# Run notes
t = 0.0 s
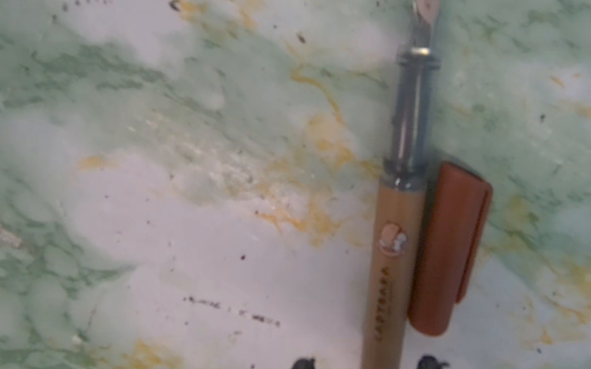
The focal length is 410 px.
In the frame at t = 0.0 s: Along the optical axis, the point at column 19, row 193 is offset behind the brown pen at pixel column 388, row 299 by 3 cm.
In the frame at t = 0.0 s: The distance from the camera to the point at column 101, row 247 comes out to 13 cm.
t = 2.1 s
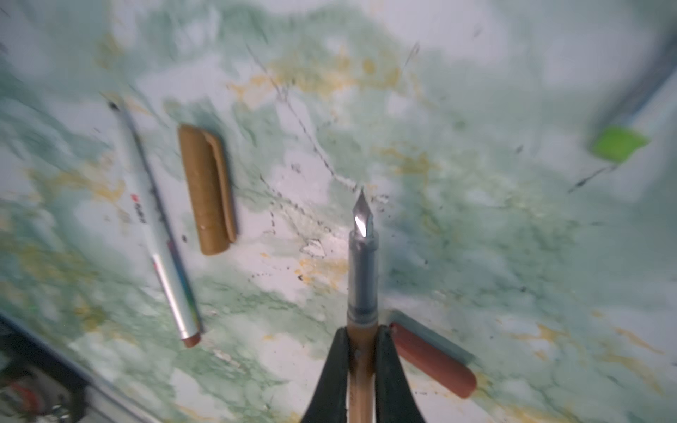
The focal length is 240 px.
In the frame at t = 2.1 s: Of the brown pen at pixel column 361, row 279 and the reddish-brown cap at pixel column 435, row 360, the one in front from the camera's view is the brown pen.
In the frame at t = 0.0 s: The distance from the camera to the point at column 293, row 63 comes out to 10 cm.
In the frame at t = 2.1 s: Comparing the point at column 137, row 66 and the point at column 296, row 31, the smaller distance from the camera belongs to the point at column 296, row 31.
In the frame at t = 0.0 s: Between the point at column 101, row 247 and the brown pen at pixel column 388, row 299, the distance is 8 cm.
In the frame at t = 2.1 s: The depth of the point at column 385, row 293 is 11 cm.
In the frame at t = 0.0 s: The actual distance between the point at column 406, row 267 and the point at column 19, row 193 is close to 11 cm.
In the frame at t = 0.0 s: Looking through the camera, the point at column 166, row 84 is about 11 cm away.
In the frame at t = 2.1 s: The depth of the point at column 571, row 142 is 8 cm.
